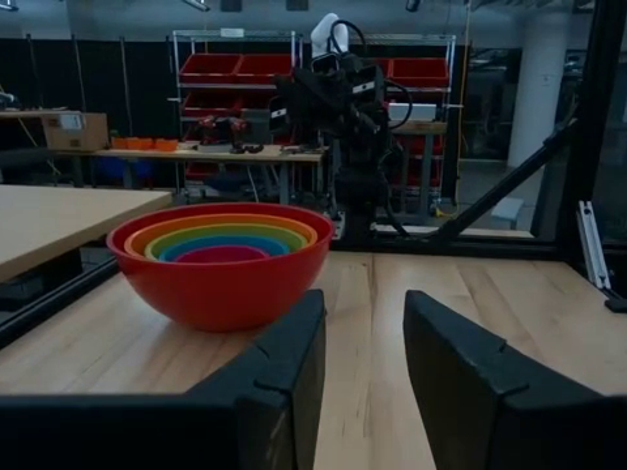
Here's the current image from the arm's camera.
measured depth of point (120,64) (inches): 143.8
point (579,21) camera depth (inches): 169.6
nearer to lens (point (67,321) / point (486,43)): point (67,321)
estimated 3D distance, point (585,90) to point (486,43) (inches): 179.2
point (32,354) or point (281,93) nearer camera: point (32,354)
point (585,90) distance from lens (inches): 24.8
